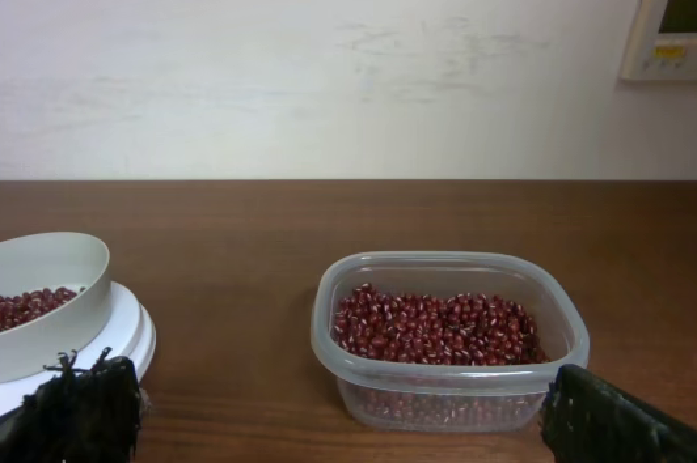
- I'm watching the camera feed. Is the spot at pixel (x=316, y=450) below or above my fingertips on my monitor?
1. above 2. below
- 2. below
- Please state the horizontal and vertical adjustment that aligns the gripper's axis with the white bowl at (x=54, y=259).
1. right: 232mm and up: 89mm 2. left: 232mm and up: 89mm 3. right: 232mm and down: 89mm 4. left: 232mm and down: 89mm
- 4. left: 232mm and down: 89mm
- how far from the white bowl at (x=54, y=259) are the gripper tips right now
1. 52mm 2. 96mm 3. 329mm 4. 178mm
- 3. 329mm
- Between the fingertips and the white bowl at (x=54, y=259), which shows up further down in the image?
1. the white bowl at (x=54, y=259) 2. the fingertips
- 2. the fingertips
